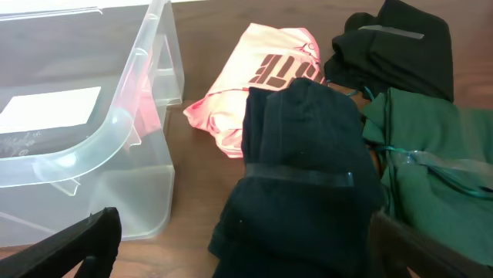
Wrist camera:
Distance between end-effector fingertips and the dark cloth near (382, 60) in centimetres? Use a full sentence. Distance from the claw tips to the dark cloth near (382, 60) is estimated at 28.6 centimeters.
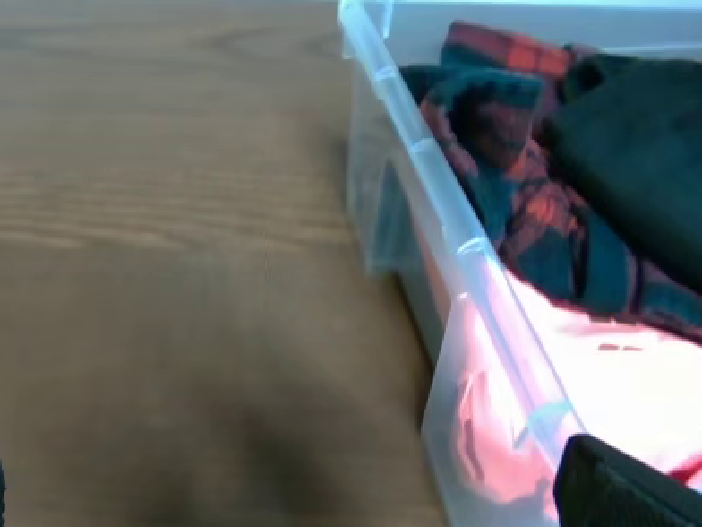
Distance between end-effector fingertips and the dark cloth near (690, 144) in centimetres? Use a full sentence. Distance from the claw tips to the dark cloth near (690, 144) is estimated at 21.8 centimeters.
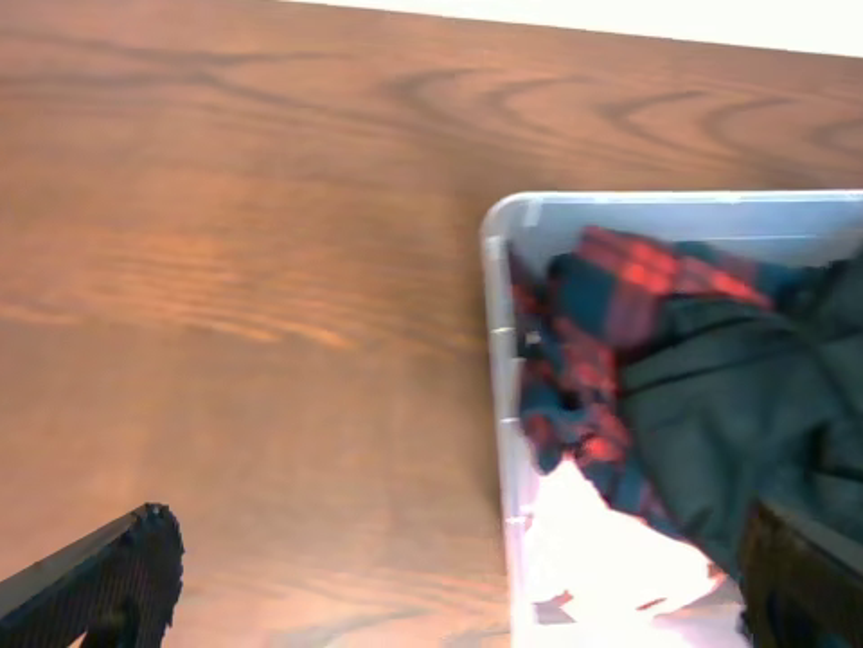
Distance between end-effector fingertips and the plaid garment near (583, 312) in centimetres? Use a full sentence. Distance from the claw tips to the plaid garment is estimated at 26.8 centimeters.
